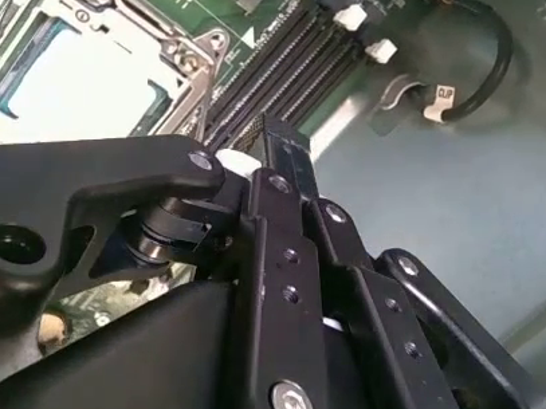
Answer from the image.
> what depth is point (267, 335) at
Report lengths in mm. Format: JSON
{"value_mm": 73}
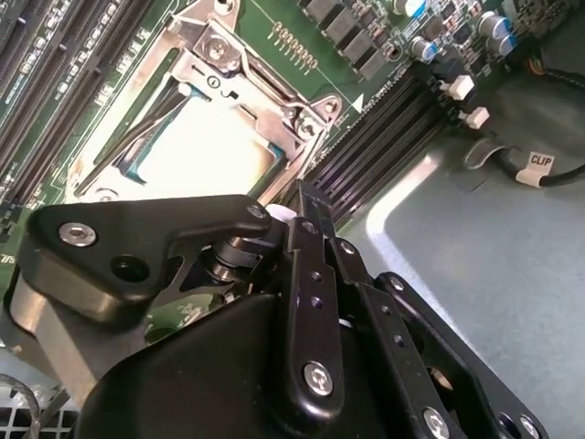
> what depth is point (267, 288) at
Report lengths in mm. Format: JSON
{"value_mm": 106}
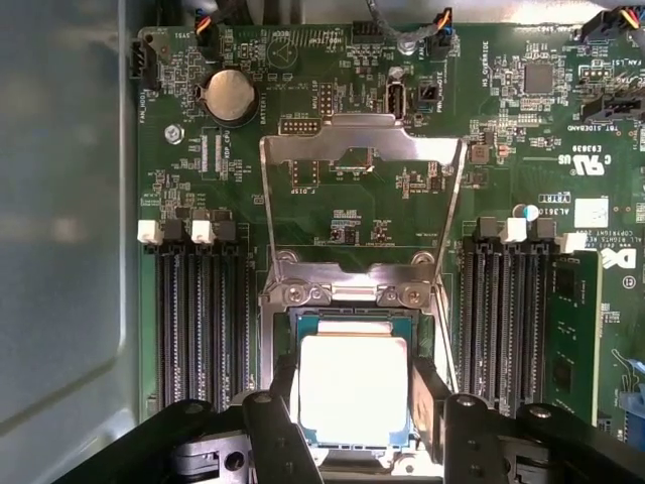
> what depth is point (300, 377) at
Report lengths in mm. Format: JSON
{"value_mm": 159}
